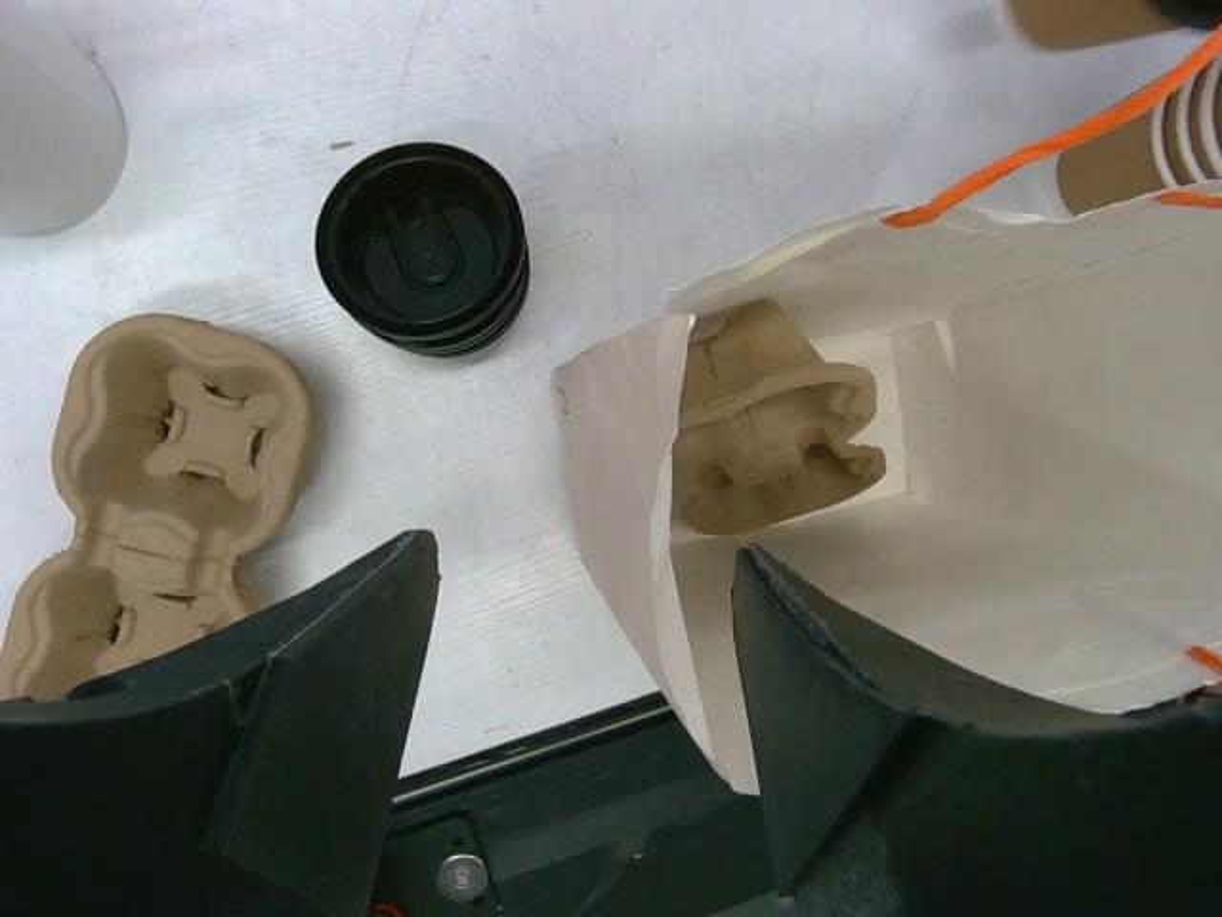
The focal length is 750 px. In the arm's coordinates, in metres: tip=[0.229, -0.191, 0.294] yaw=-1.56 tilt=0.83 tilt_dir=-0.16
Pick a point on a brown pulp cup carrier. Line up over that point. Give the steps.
Brown pulp cup carrier: pixel (184, 430)
Spot straight below the gripper: (514, 463)
Gap right in the image ≈ -0.168 m
Gap up in the image ≈ 0.018 m
Image right, in the arm's axes = (cos(yaw), sin(yaw)) = (cos(-1.56), sin(-1.56)) = (0.011, -1.000)
Image up, in the arm's axes = (-sin(yaw), cos(yaw)) = (1.000, 0.011)
Move = gap right * image right + gap up * image up = -0.168 * (0.011, -1.000) + 0.018 * (1.000, 0.011) = (0.016, 0.168) m
Target = tip + move = (0.229, -0.191) + (0.016, 0.168) = (0.245, -0.023) m
Length of the move = sqrt(0.016^2 + 0.168^2) = 0.169 m
Lined up already (within 0.02 m)? 0.169 >= 0.02, so no
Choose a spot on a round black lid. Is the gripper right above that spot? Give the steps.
Round black lid: pixel (422, 253)
Spot straight below the gripper: (514, 463)
Gap right in the image ≈ -0.045 m
Gap up in the image ≈ 0.099 m
Image right, in the arm's axes = (cos(yaw), sin(yaw)) = (cos(-1.56), sin(-1.56)) = (0.011, -1.000)
Image up, in the arm's axes = (-sin(yaw), cos(yaw)) = (1.000, 0.011)
Move = gap right * image right + gap up * image up = -0.045 * (0.011, -1.000) + 0.099 * (1.000, 0.011) = (0.099, 0.046) m
Target = tip + move = (0.229, -0.191) + (0.099, 0.046) = (0.328, -0.145) m
Length of the move = sqrt(0.099^2 + 0.046^2) = 0.109 m
Lined up (within 0.02 m)? 0.109 >= 0.02, so no
